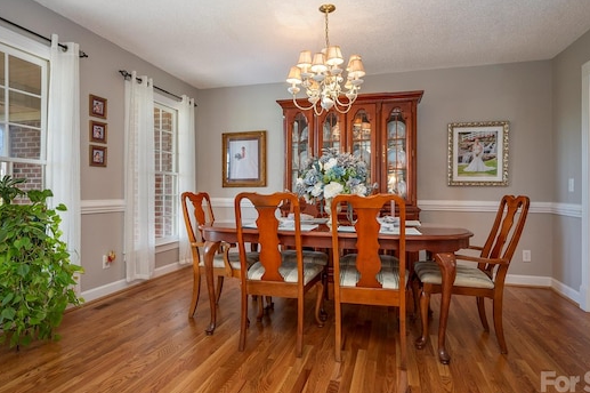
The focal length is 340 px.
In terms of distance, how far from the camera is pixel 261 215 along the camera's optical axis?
2076 mm

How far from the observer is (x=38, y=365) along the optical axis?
6.39 feet

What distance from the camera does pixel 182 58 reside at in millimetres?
3736

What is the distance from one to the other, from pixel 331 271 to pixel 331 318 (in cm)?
76

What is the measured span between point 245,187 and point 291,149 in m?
0.98

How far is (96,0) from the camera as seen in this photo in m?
2.59

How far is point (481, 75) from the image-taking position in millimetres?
3876

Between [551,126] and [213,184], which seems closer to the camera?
[551,126]

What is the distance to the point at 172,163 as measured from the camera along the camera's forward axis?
14.5 feet

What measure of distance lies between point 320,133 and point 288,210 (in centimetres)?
100

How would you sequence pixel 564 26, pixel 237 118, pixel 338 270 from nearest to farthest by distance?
pixel 338 270 < pixel 564 26 < pixel 237 118

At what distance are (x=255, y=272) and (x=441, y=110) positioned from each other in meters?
3.03

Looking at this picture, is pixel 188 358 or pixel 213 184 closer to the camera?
pixel 188 358

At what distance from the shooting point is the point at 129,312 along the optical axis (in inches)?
111

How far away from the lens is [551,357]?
2080 mm

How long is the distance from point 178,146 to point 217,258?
241cm

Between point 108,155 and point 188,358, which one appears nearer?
point 188,358

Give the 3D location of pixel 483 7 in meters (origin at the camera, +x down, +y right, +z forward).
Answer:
(-1.47, 1.46, 2.63)

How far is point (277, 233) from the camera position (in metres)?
2.15

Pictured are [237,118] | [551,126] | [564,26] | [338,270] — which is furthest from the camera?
[237,118]

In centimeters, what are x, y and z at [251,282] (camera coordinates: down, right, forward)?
(57, -29, 224)

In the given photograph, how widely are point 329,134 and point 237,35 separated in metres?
1.46

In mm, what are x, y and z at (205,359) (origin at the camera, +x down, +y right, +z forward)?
(983, -539, 2047)
